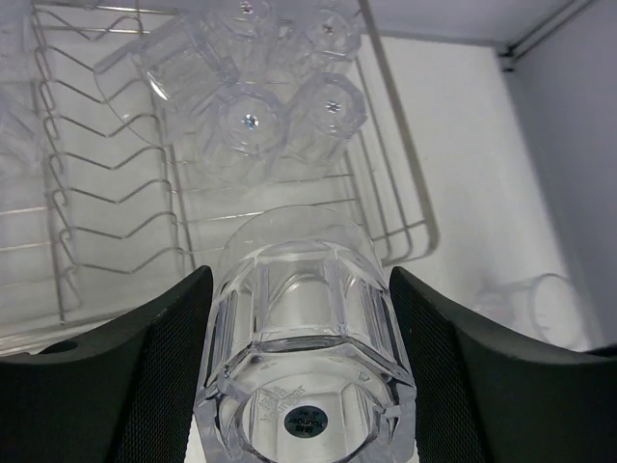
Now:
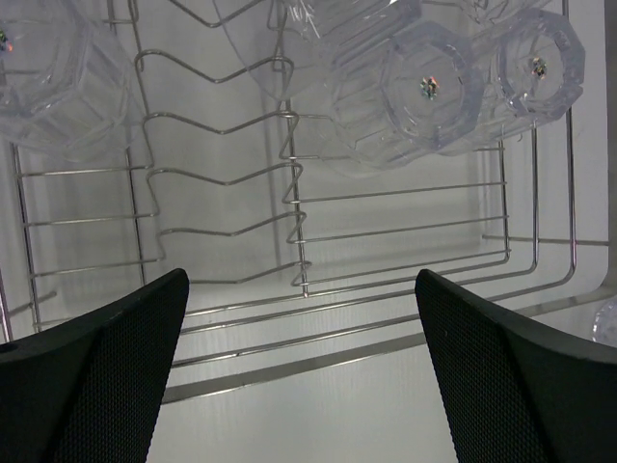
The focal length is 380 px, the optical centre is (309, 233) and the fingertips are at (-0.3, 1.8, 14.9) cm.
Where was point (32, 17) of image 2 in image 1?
out of view
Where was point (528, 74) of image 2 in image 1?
[327, 111]
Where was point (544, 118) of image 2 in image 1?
[346, 136]
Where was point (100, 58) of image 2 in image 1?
[19, 124]
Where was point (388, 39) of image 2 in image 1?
[215, 95]
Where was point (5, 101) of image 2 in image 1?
out of view
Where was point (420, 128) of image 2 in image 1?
[249, 147]
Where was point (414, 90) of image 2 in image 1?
[240, 124]
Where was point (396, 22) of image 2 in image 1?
[221, 85]
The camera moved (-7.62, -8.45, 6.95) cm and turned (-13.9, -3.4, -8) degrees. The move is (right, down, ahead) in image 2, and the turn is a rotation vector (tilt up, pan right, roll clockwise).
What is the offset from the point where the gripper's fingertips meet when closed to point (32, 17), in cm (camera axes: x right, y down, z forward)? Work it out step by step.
Match in image 1: out of view, so can't triangulate
Estimated depth ≈ 14.3 cm
Right of the camera = (x - centre x) · depth / focal length = (32 - 309) · 14.3 / 380 = -10.4 cm
Down from the camera = (y - centre y) · depth / focal length = (17 - 233) · 14.3 / 380 = -8.1 cm
From the fingertips = (right, down, depth) - fingertips = (-10.4, -8.1, 14.3) - (-0.3, 1.8, 14.9) = (-10.1, -9.9, -0.6) cm
Between the fingers? no
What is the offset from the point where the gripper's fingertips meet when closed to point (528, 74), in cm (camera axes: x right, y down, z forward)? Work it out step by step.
Match in image 1: (327, 111)
Lens distortion: small
Without the rotation = (327, 111) rotated by (13.9, 3.4, 8) degrees = (379, 3)
Shift in x = 379 - 528 = -149 px
Pixels from centre = 379 - 309 = 70 px
Depth = (focal length · move right - pixels from centre · move ahead) / shift = (380 · (-7.62) - 70 · 6.95) / (-149) = (-2895.6 - 486.5) / (-149) = -3382.1 / (-149) = 22.7 cm
Right of the camera ≈ 13.3 cm
Down from the camera ≈ -9.7 cm
From the fingertips = (right, down, depth) - fingertips = (13.3, -9.7, 22.7) - (-0.3, 1.8, 14.9) = (13.6, -11.5, 7.8) cm
Between the fingers? no
